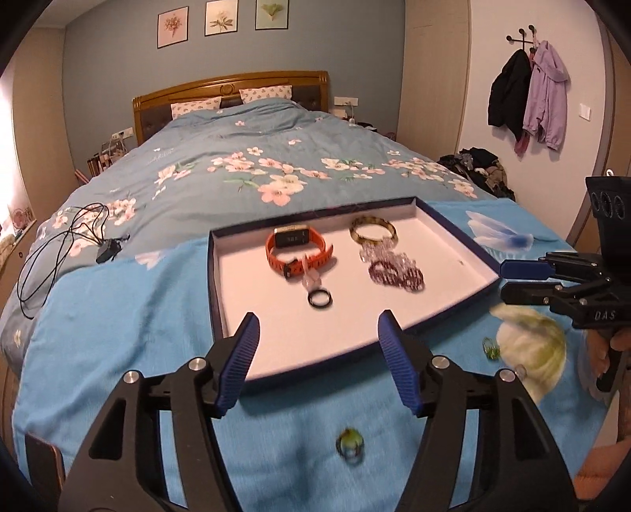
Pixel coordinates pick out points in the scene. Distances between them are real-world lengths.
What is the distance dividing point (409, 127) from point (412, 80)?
53.9 cm

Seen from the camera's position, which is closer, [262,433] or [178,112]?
[262,433]

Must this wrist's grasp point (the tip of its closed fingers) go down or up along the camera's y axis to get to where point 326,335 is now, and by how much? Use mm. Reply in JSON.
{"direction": "down", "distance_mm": 33}

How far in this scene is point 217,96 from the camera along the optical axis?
1.594 meters

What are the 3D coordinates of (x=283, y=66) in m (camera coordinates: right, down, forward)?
(-0.313, -1.672, 1.672)

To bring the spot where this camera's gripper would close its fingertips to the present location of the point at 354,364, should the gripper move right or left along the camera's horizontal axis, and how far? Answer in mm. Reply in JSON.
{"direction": "right", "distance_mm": 28}

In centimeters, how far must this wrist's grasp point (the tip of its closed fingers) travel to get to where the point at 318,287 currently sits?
10.5

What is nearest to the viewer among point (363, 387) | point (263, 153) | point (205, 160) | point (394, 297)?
point (363, 387)

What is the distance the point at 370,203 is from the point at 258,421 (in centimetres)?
28.6

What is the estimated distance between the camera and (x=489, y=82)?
3.596ft

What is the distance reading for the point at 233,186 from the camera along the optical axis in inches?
20.08

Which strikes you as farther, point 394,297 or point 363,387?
point 394,297

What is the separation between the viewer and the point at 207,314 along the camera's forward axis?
0.202 meters

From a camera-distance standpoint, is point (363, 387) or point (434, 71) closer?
point (363, 387)

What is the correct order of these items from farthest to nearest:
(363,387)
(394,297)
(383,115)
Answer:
(383,115)
(394,297)
(363,387)

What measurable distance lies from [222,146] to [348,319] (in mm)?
854

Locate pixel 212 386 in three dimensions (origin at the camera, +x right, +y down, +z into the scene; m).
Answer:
(-0.035, 0.044, 0.066)

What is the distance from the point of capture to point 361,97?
6.719 feet

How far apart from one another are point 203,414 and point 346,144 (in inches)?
45.05

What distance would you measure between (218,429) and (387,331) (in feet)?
0.439

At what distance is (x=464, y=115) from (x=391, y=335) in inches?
83.87

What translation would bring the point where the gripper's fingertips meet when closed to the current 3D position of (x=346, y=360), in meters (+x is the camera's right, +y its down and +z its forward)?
(0.020, 0.041, 0.031)

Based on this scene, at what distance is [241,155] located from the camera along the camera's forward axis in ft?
2.399

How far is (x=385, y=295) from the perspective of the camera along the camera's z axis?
23.0cm

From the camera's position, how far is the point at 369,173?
2.443 feet

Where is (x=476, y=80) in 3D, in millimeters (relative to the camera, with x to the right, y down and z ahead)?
(1216, -1335, 1199)

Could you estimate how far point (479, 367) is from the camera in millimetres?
162
